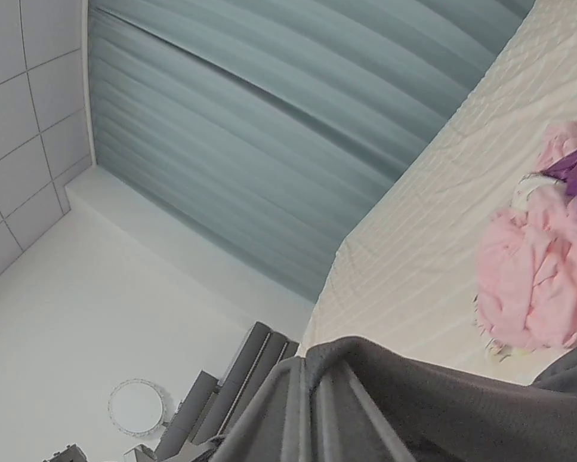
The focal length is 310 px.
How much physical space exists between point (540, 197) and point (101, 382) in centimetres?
319.1

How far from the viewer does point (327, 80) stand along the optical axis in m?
1.56

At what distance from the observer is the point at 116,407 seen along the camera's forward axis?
7.599 feet

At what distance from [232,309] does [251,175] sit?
133.3 centimetres

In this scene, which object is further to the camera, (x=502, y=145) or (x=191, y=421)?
(x=191, y=421)

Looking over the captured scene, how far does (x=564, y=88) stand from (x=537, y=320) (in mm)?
520

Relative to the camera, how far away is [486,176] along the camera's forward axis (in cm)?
66.6

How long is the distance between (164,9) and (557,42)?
205.3 centimetres

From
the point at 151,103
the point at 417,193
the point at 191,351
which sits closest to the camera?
the point at 417,193

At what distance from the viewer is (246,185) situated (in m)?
2.36

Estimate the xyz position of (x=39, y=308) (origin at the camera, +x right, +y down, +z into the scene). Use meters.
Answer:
(-2.397, 0.797, 2.500)

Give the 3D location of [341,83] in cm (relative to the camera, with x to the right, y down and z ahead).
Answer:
(28.5, -79.3, 153.6)

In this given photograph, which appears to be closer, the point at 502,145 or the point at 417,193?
the point at 502,145

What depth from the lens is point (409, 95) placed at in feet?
4.72

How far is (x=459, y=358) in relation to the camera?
0.47 meters

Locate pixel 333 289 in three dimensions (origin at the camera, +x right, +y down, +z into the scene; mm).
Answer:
(218, 287, 1502)

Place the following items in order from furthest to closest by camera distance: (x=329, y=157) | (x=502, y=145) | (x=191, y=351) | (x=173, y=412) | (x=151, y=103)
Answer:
(x=191, y=351) → (x=173, y=412) → (x=151, y=103) → (x=329, y=157) → (x=502, y=145)

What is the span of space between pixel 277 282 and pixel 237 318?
1.700 feet

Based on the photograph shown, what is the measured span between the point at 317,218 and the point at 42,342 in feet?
9.03

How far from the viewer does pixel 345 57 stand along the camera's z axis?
1428 mm

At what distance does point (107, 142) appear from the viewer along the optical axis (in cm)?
274.7

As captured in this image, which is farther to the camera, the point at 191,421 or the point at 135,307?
the point at 135,307

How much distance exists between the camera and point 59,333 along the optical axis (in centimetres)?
246.6
